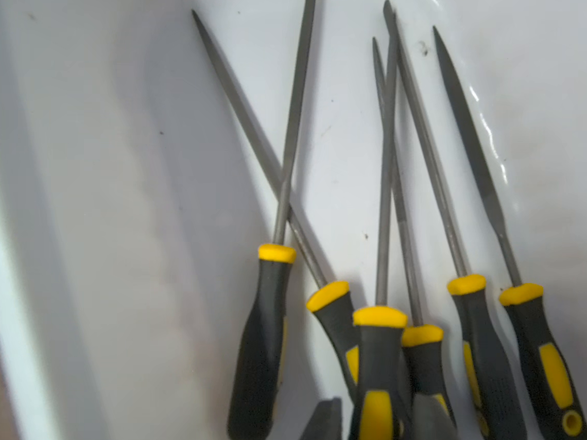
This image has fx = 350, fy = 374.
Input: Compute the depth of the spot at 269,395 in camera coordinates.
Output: Approx. 11.7 centimeters.
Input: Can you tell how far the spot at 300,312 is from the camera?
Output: Approx. 13.5 centimeters.
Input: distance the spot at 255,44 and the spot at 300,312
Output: Approx. 10.8 centimeters.
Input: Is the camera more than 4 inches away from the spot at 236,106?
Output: Yes.
